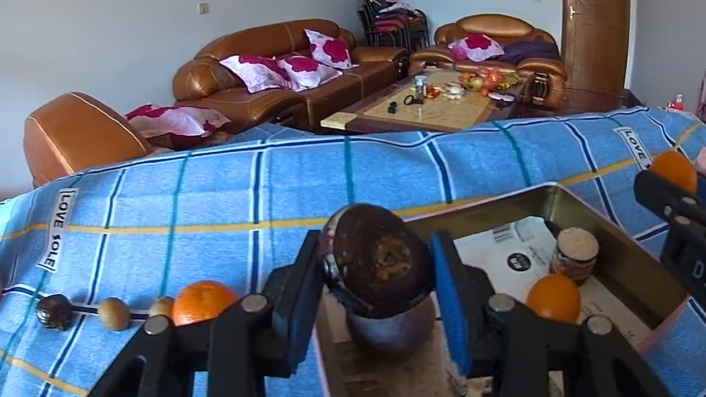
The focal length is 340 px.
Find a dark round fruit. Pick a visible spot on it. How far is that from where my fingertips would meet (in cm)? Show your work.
Where the fingertips would meet: pixel (377, 242), depth ≈ 13.1 cm
Dark round fruit: pixel (376, 265), depth ≈ 9.8 cm
Ahead = object depth − fingertip depth = 9.8 − 13.1 = -3.3 cm
Right of the fingertips ≈ 0.0 cm
Down from the fingertips ≈ -0.1 cm
Straight-line distance = √(ahead² + right² + down²) = √((-3.3)² + 0.0² + (-0.1)²) = 3.3 cm
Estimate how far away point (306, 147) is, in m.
0.293
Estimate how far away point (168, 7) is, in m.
1.923
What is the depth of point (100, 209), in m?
0.238
